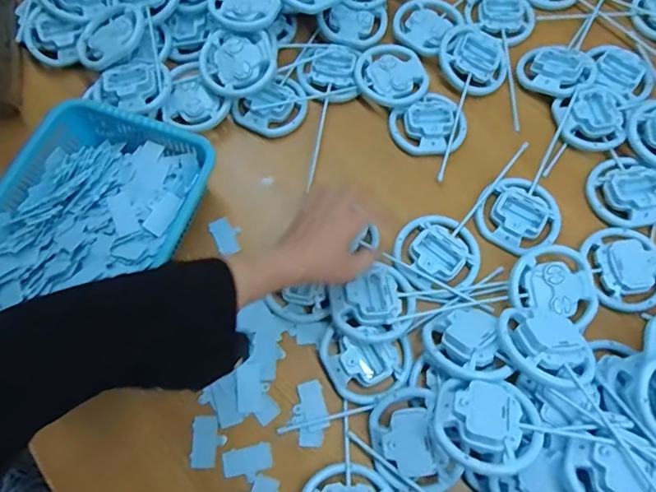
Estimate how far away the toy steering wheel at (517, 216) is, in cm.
60.1
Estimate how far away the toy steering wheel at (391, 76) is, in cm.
67.1
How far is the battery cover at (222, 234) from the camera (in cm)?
61.3
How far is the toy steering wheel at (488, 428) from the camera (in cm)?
45.6
